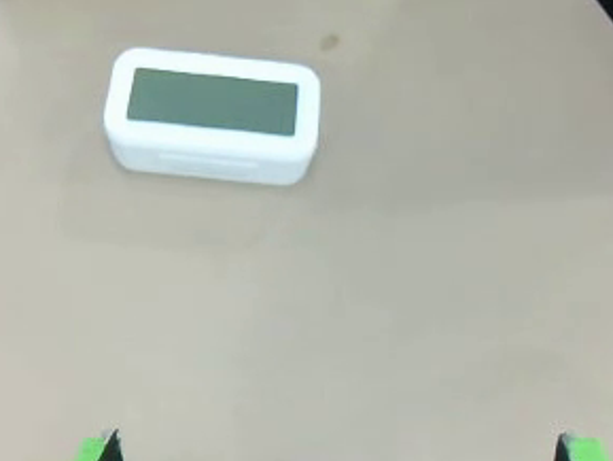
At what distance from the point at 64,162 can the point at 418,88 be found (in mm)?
261

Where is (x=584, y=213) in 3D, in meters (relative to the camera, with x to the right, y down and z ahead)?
(0.205, -0.013, 0.542)

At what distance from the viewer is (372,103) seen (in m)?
0.55

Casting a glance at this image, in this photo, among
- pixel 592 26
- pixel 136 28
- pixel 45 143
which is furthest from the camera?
pixel 592 26

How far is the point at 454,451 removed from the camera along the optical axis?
471 mm

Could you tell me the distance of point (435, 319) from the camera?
1.641ft

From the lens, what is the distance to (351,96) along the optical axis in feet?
1.81

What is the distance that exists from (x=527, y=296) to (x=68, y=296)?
30.6 cm

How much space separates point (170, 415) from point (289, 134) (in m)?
0.19

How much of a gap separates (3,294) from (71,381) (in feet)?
0.24

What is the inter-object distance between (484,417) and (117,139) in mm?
294

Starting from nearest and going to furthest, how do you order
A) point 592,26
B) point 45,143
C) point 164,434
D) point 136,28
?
1. point 164,434
2. point 45,143
3. point 136,28
4. point 592,26

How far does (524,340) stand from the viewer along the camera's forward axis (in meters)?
0.50

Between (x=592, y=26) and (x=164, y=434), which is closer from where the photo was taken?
(x=164, y=434)

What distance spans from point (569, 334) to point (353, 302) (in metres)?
0.15

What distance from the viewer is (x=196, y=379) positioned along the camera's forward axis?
0.47 metres

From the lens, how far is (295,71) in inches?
19.68

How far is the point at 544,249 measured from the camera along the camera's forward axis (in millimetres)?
528

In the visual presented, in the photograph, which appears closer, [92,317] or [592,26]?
[92,317]

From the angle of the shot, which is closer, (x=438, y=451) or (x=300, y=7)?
(x=438, y=451)

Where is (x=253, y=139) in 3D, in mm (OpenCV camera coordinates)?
(-33, -57, 479)

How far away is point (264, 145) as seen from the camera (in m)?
0.48

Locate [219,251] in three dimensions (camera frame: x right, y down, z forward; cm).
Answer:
(-5.7, 1.4, 49.8)
